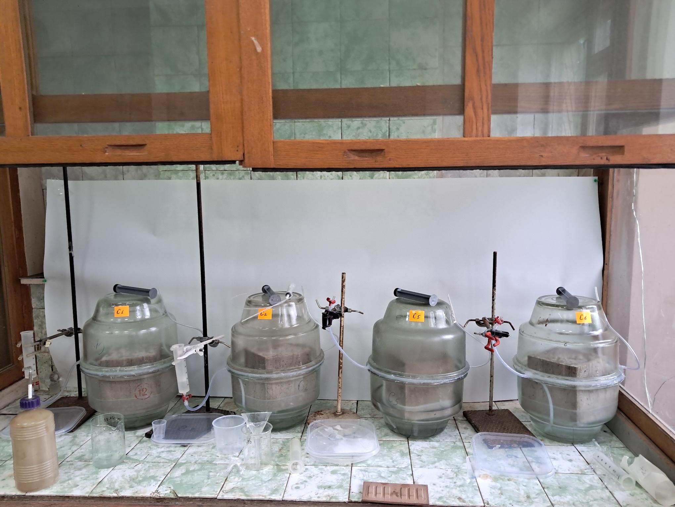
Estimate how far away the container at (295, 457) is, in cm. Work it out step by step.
Endpoints: (296, 437), (296, 473)
Actual size ~ 9.4 cm
Apparent size = 473 - 437 = 36 px
Focal length ~ 530 px
Distance from the camera = focal length * actual size / apparent size = 530 * 9.4 / 36 = 138.4 cm
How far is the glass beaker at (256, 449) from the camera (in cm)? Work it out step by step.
Endpoints: (246, 425), (248, 469)
Actual size ~ 11.3 cm
Apparent size = sqrt((248 - 246)**2 + (469 - 425)**2) = 44 px
Distance from the camera = focal length * actual size / apparent size = 530 * 11.3 / 44 = 136.1 cm
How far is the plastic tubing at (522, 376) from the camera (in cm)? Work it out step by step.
Endpoints: (494, 345), (552, 425)
Actual size ~ 28.3 cm
Apparent size = sqrt((552 - 494)**2 + (425 - 345)**2) = 99 px
Distance from the camera = focal length * actual size / apparent size = 530 * 28.3 / 99 = 151.5 cm
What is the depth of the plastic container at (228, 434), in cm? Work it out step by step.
Endpoints: (228, 415), (228, 454)
Actual size ~ 10.6 cm
Apparent size = 454 - 415 = 39 px
Distance from the camera = focal length * actual size / apparent size = 530 * 10.6 / 39 = 144.1 cm
